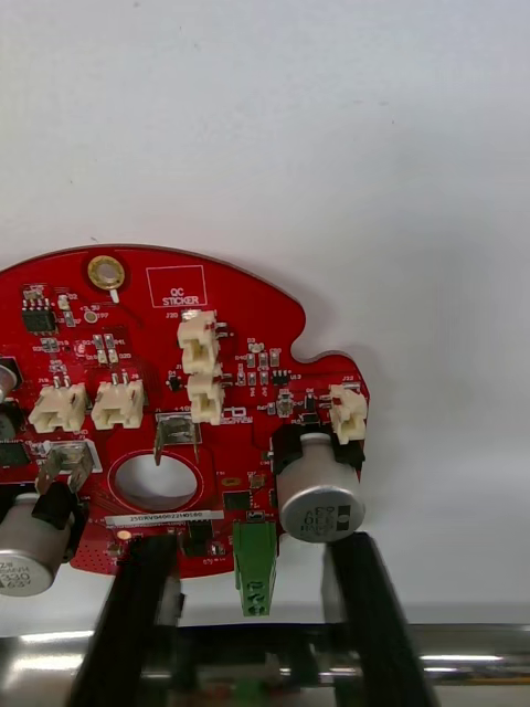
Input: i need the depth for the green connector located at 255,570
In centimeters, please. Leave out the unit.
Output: 9.7
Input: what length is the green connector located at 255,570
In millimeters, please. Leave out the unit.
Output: 21
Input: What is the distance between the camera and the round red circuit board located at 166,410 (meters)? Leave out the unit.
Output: 0.086
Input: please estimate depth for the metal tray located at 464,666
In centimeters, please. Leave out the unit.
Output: 12.4
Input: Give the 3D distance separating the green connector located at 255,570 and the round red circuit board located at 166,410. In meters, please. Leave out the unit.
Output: 0.043
